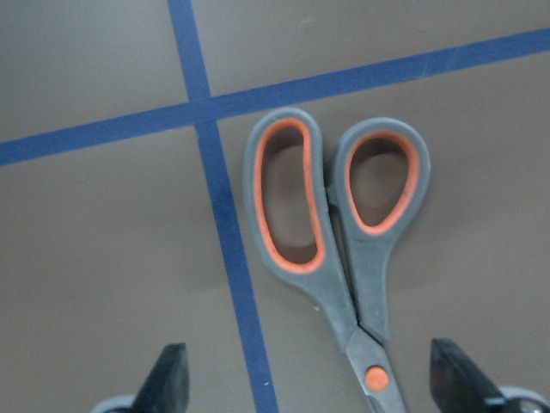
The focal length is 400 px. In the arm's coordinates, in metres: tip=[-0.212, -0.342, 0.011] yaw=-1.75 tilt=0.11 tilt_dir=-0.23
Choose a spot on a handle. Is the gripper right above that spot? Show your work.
Handle: at (320, 277)
Spot straight below the gripper: (303, 337)
Gap right in the picture ≈ 0.006 m
Gap up in the picture ≈ 0.029 m
Picture right, in the arm's axes = (cos(yaw), sin(yaw)) = (cos(-1.75), sin(-1.75)) = (-0.178, -0.984)
Picture up, in the arm's axes = (-sin(yaw), cos(yaw)) = (0.984, -0.178)
Move = gap right × picture right + gap up × picture up = 0.006 × (-0.178, -0.984) + 0.029 × (0.984, -0.178) = (0.027, -0.011) m
New position = tip + move = (-0.212, -0.342) + (0.027, -0.011) = (-0.185, -0.353) m
Length of the move = √(0.027² + (-0.011)²) = 0.029 m
Lined up (within 0.02 m)? 0.029 ≥ 0.02, so no
